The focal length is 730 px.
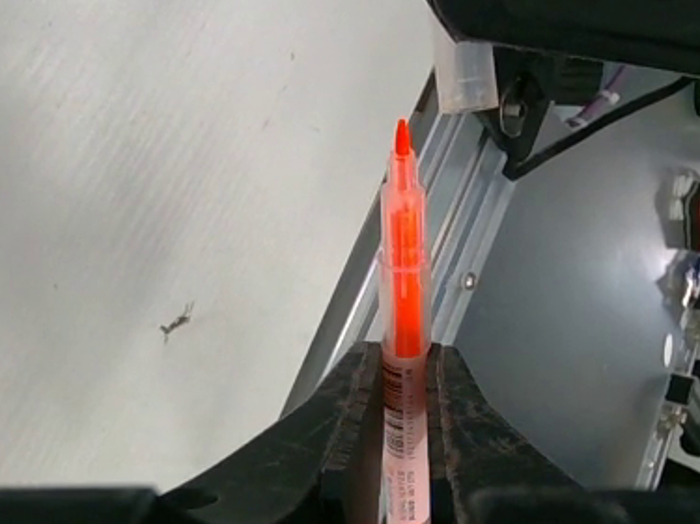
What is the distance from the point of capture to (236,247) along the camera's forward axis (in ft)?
0.959

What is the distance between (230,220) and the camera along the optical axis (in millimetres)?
288

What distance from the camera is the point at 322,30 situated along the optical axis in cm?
30.9

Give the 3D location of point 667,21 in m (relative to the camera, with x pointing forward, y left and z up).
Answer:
(0.102, -0.046, 0.035)

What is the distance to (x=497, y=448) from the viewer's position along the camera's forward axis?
0.087 m

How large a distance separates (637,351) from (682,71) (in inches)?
24.44

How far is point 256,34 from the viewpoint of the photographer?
28.4 centimetres

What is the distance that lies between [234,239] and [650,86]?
42.8 centimetres

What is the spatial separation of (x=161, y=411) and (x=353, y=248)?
11.6cm

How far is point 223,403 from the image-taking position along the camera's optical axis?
11.77 inches

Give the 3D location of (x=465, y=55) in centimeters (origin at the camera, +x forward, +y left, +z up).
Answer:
(11.5, -1.8, 3.3)

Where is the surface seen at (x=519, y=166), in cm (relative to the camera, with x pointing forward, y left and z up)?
(42.2, -10.0, 5.6)

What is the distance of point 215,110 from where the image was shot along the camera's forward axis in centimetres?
27.5

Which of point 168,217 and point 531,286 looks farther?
point 531,286

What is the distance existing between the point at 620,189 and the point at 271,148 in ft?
1.245

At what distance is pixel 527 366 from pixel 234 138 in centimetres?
29.5

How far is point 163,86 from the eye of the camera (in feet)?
0.847

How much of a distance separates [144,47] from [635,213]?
0.483 meters

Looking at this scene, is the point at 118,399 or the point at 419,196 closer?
the point at 419,196

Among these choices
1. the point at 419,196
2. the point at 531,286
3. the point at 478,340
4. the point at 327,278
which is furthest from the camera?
the point at 531,286

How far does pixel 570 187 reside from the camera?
0.509 m

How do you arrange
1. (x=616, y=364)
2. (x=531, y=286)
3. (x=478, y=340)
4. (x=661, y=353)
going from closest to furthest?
1. (x=478, y=340)
2. (x=531, y=286)
3. (x=616, y=364)
4. (x=661, y=353)

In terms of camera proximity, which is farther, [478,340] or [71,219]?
[478,340]
